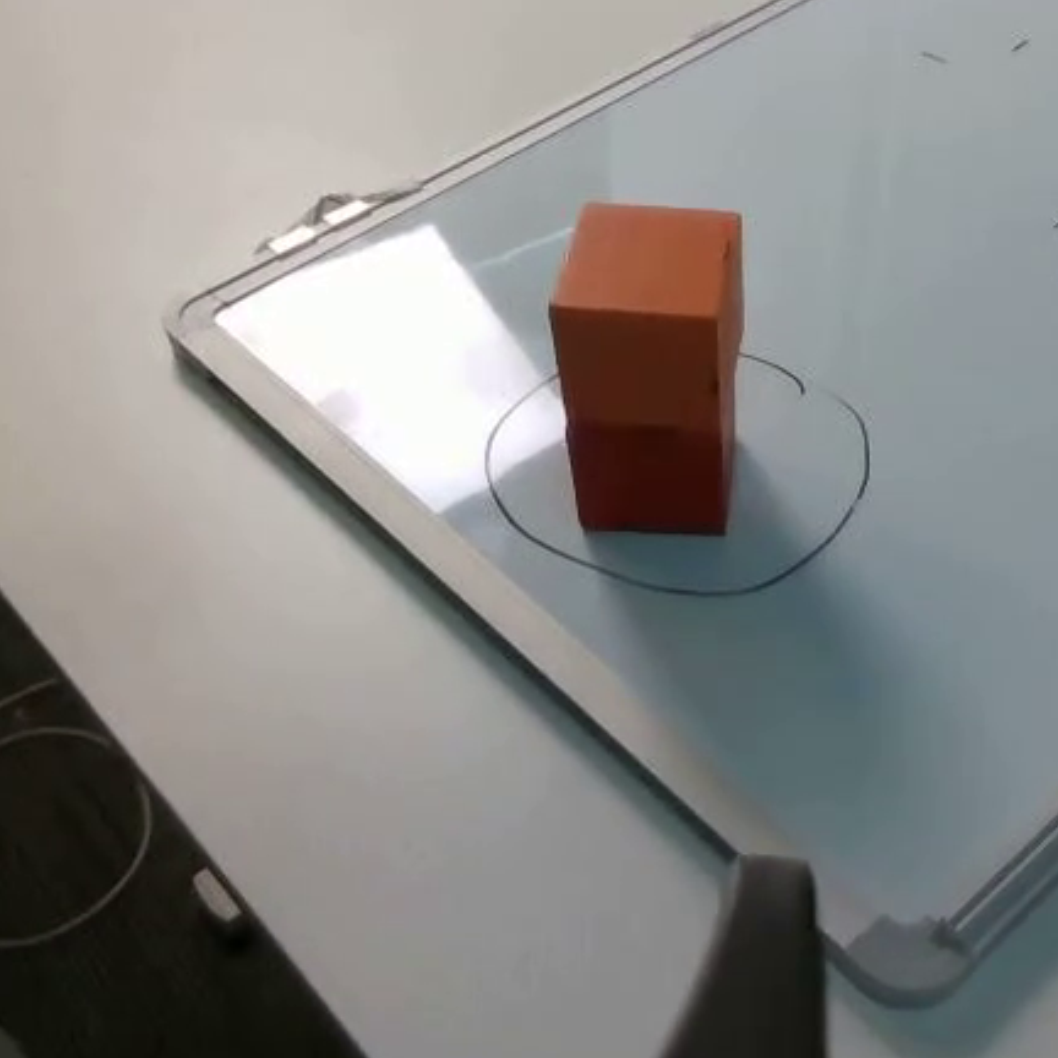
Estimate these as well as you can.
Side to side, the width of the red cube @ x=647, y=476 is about 5.4 centimetres.
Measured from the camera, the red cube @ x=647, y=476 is 48.2 centimetres away.
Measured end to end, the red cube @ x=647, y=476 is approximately 10.7 centimetres.
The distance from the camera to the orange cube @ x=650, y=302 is 43.2 centimetres.
